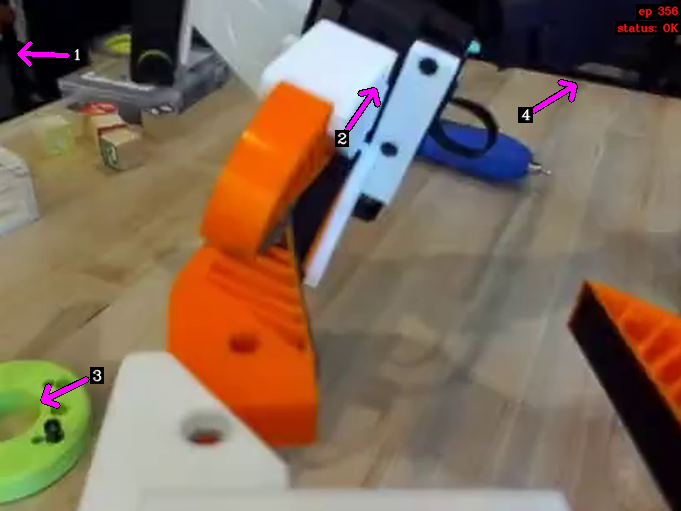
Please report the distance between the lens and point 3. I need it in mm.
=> 330
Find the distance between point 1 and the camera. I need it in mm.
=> 2520
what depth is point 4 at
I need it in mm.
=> 897
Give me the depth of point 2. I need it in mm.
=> 214
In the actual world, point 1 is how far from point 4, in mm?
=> 2412
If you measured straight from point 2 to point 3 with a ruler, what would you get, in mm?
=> 252
